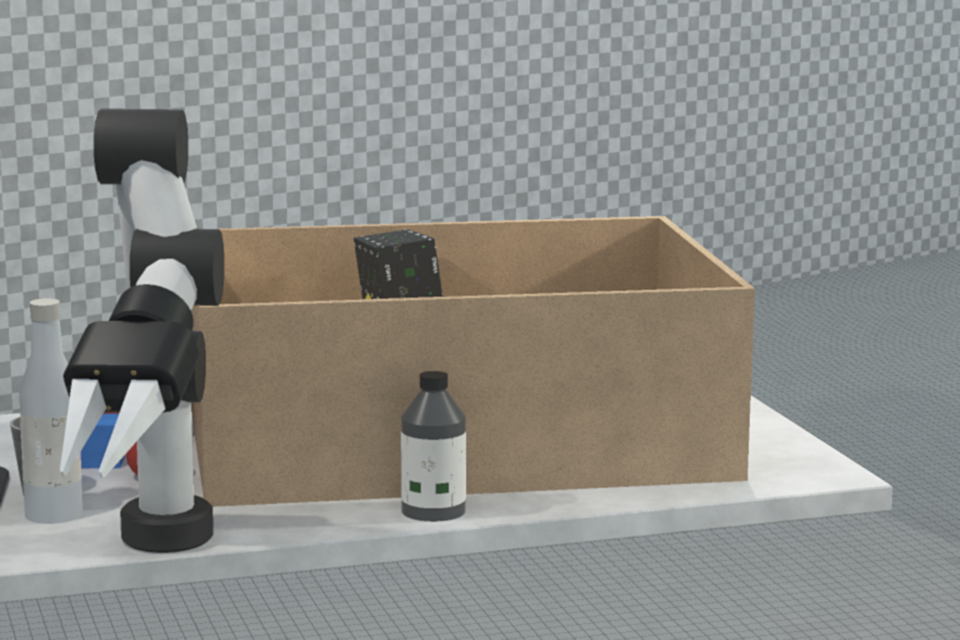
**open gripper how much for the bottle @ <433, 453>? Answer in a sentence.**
To grasp the bottle @ <433, 453>, the gripper must open about 0.07 m.

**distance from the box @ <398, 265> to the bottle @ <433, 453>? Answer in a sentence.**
The distance of the box @ <398, 265> from the bottle @ <433, 453> is about 0.27 m.

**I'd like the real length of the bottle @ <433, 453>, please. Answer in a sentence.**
The real-world length of the bottle @ <433, 453> comes to approximately 0.16 m.

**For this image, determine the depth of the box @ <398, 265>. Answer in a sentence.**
The distance between the lens and the box @ <398, 265> is 2.47 m.

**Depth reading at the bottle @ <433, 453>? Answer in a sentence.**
From the lens, the bottle @ <433, 453> is about 2.29 m away.

